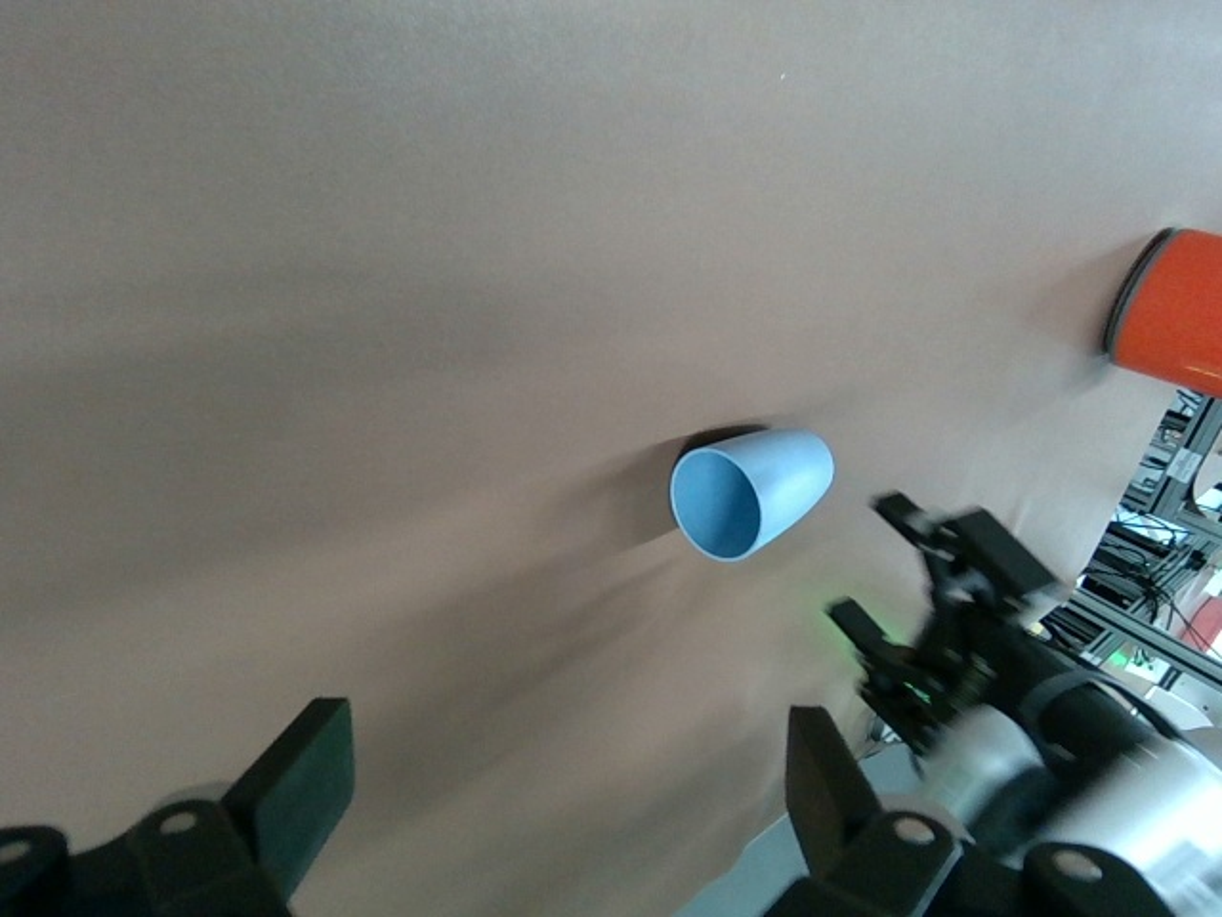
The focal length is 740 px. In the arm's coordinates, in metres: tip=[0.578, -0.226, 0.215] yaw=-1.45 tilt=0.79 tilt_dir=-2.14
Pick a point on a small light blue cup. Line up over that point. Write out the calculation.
Small light blue cup: at (745, 514)
Where the gripper would land: (273, 403)
Gap right in the image ~ 0.271 m
Gap up in the image ~ -0.164 m
Image right, in the arm's axes = (cos(yaw), sin(yaw)) = (cos(-1.45), sin(-1.45)) = (0.121, -0.993)
Image up, in the arm's axes = (-sin(yaw), cos(yaw)) = (0.993, 0.121)
Move = gap right * image right + gap up * image up = 0.271 * (0.121, -0.993) + (-0.164) * (0.993, 0.121) = (-0.130, -0.289) m
New position = tip + move = (0.578, -0.226) + (-0.130, -0.289) = (0.448, -0.515) m
Length of the move = sqrt((-0.130)**2 + (-0.289)**2) = 0.317 m
Lined up to begin with (within 0.02 m)? 0.317 >= 0.02, so no
